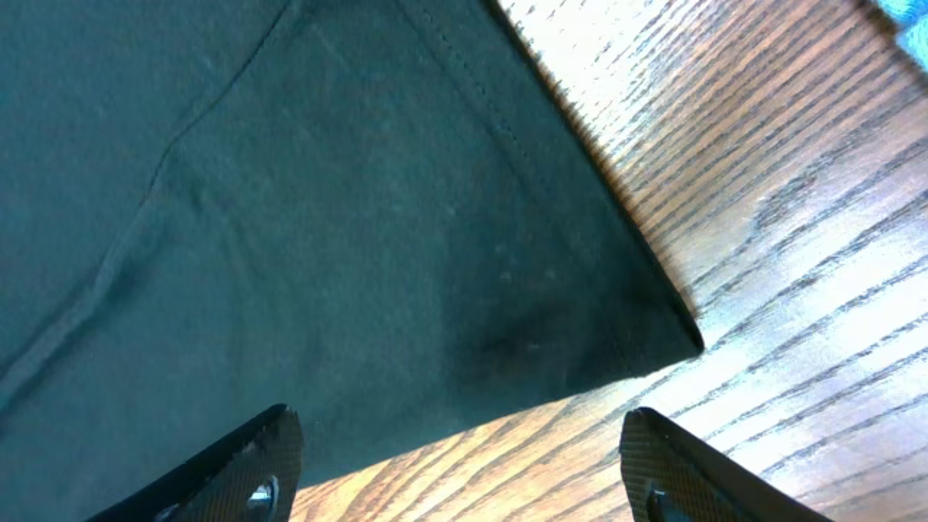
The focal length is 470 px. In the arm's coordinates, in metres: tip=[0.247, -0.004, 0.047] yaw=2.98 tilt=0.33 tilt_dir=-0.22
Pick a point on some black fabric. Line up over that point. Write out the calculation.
Black fabric: at (316, 229)
Going straight down, the gripper lands at: (520, 303)
Error right in the image ~ -0.071 m
Error up in the image ~ 0.016 m
Image right, in the arm's axes = (cos(yaw), sin(yaw)) = (cos(2.98), sin(2.98)) = (-0.987, 0.161)
Image up, in the arm's axes = (-sin(yaw), cos(yaw)) = (-0.161, -0.987)
Move = error right * image right + error up * image up = -0.071 * (-0.987, 0.161) + 0.016 * (-0.161, -0.987) = (0.068, -0.027) m
Target = tip + move = (0.247, -0.004) + (0.068, -0.027) = (0.315, -0.031) m
Length of the move = sqrt(0.068**2 + (-0.027)**2) = 0.073 m
Lined up before moving (within 0.02 m)? 0.073 >= 0.02, so no
